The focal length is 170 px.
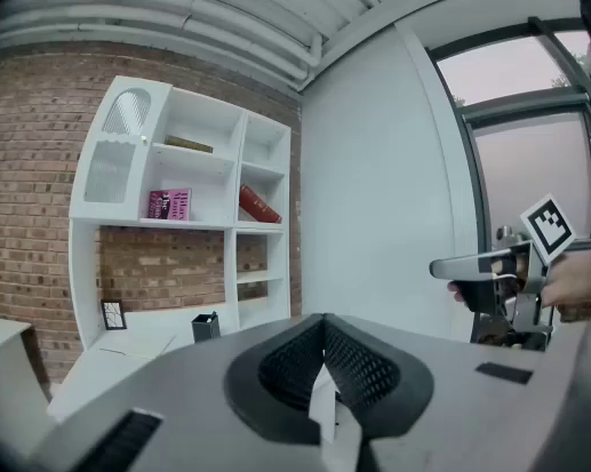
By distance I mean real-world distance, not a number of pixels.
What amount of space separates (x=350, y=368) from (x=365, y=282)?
0.909 meters

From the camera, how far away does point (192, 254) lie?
3.087 ft

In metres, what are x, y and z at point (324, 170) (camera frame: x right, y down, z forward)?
(0.197, -0.467, 1.172)

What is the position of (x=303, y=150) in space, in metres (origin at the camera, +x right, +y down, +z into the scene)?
(0.055, -0.727, 1.371)

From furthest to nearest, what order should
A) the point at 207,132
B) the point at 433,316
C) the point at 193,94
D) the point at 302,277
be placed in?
the point at 302,277
the point at 207,132
the point at 193,94
the point at 433,316

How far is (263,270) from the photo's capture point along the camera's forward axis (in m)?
1.196

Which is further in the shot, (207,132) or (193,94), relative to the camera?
(207,132)

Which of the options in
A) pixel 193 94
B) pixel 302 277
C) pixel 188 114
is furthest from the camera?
pixel 302 277

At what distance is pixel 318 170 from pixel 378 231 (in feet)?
2.167

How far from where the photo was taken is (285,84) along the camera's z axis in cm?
125.3

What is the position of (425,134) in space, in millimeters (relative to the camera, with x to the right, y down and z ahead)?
(607, -491, 609)

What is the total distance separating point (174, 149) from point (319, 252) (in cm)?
101.5

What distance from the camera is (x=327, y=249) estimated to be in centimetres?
113.2

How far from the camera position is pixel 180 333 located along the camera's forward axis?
0.703 meters

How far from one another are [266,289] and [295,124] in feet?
4.608

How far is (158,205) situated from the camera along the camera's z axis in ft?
2.435

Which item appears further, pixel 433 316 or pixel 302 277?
pixel 302 277

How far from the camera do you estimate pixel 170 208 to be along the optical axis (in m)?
0.739

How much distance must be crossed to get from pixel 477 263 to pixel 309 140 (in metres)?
1.446

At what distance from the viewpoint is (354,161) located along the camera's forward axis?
95.4cm

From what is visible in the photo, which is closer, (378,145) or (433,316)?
(433,316)

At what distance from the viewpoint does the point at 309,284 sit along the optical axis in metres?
1.277

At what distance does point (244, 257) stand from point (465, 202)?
121.6cm
